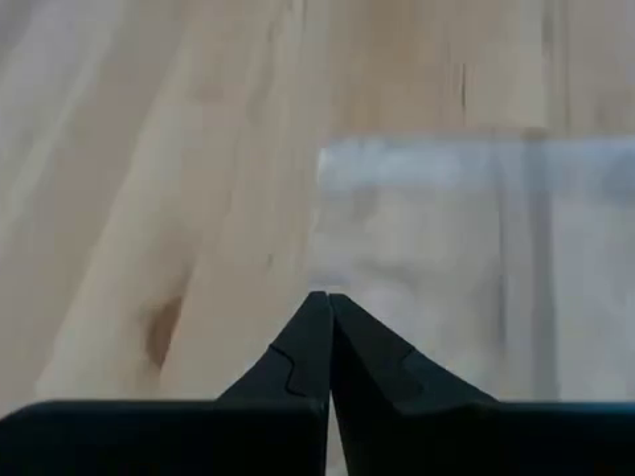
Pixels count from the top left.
Which is the more distant of the spot at (203, 52) and the spot at (357, 454)?
Answer: the spot at (203, 52)
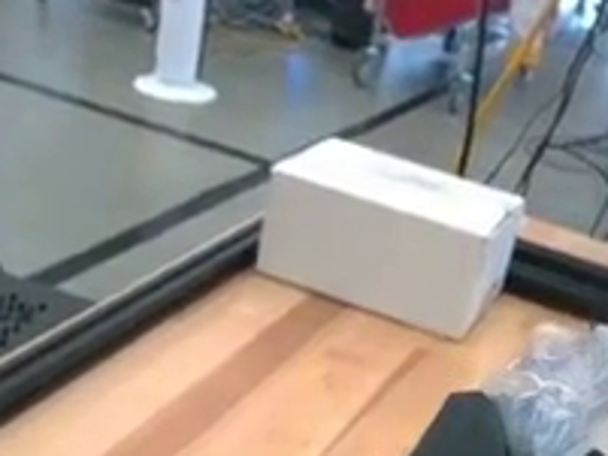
Which is the more distant of the spot at (264, 300) and the spot at (316, 391)?
Answer: the spot at (264, 300)
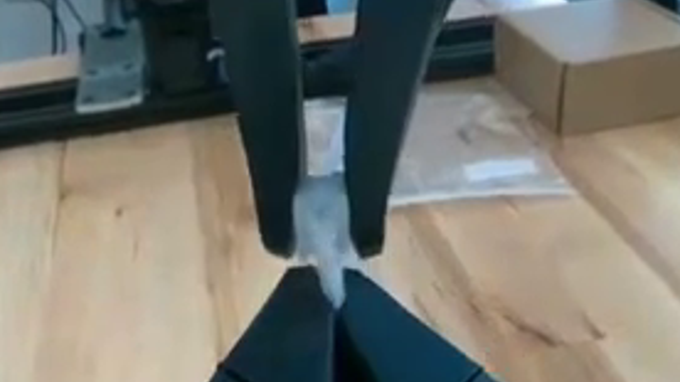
Which is the more distant of the spot at (471, 114) and the spot at (636, 351)?
Answer: the spot at (471, 114)
